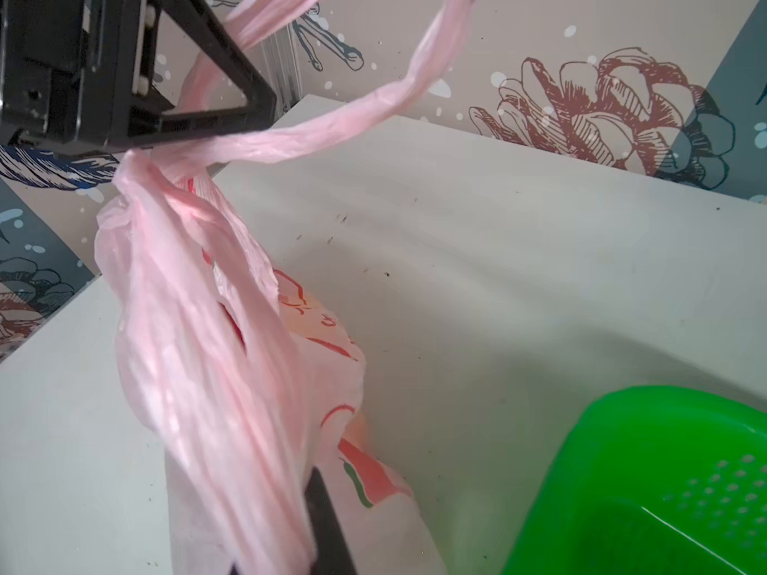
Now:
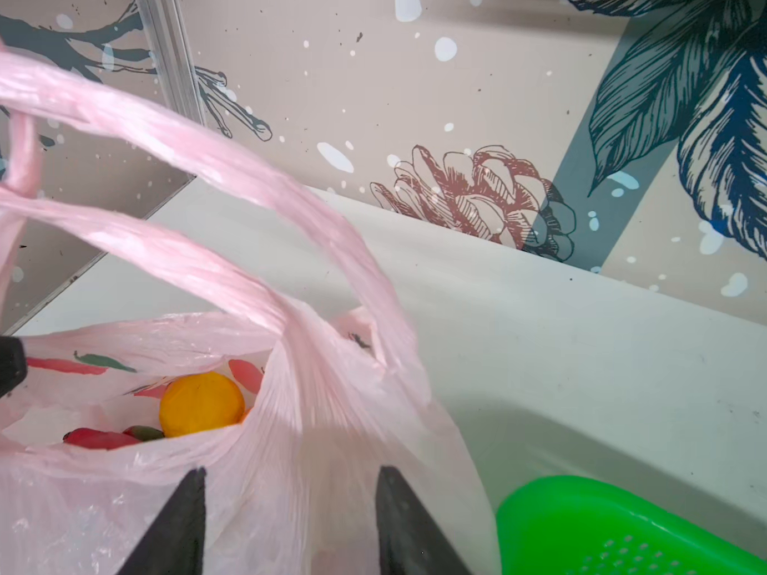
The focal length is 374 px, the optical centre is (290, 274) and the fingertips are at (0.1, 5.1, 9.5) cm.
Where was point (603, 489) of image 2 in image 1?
[719, 404]
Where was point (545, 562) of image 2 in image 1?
[636, 482]
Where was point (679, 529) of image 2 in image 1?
out of view
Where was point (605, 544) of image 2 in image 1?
[717, 465]
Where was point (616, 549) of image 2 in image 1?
[730, 472]
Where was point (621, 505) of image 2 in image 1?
[739, 421]
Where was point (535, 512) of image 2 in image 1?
[626, 416]
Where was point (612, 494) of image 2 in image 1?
[731, 409]
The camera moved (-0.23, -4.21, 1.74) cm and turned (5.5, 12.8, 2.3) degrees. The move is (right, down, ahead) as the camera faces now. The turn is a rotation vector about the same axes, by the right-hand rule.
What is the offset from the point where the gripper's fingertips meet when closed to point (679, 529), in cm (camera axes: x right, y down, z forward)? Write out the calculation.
Match in image 1: out of view, so can't triangulate
Depth ~ 20.8 cm
Right of the camera ~ 21.7 cm
Down from the camera ~ 13.4 cm
Offset = (right, down, depth) - fingertips = (21.7, 13.4, 20.8) - (0.1, 5.1, 9.5) = (21.6, 8.3, 11.3) cm
Between the fingers? no
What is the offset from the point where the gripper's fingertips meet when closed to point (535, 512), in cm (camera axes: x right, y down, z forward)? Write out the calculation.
Match in image 1: (626, 416)
Lens distortion: small, but non-square pixels can throw off triangulation
Depth ~ 22.0 cm
Right of the camera ~ 14.4 cm
Down from the camera ~ 13.1 cm
Offset = (right, down, depth) - fingertips = (14.4, 13.1, 22.0) - (0.1, 5.1, 9.5) = (14.3, 8.0, 12.5) cm
Between the fingers? no
